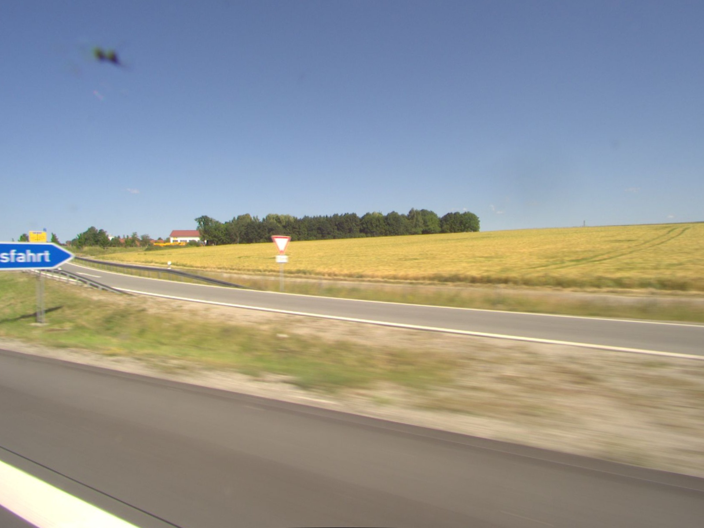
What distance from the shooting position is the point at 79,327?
13761 mm

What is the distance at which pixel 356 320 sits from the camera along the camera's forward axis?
11343mm

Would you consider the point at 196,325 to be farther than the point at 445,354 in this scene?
Yes

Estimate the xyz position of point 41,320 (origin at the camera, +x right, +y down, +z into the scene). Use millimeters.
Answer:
(-11922, 2069, 16194)

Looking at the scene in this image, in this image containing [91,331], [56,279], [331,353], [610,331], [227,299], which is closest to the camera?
[331,353]

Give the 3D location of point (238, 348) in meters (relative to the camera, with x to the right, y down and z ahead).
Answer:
(-2.63, 1.88, 9.92)

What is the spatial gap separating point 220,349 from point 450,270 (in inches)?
1213

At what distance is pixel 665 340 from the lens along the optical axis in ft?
28.5

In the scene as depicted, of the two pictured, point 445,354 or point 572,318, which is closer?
point 445,354

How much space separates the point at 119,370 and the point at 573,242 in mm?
77238

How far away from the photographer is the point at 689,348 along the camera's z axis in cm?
783

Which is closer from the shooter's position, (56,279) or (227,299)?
(227,299)

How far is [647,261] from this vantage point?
126 ft

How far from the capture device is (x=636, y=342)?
840cm

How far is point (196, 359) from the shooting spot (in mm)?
8232

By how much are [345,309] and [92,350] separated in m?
7.39

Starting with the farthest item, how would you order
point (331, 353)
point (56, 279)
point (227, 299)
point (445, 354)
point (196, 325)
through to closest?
point (56, 279) → point (227, 299) → point (196, 325) → point (331, 353) → point (445, 354)

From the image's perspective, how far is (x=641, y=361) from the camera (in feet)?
21.4

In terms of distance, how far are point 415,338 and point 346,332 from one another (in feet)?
5.73

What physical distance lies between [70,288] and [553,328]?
22.5 meters

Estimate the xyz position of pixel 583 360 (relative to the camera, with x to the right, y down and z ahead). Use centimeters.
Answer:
(354, 142, 670)

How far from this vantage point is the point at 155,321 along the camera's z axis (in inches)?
523

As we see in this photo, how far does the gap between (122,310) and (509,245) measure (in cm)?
6958
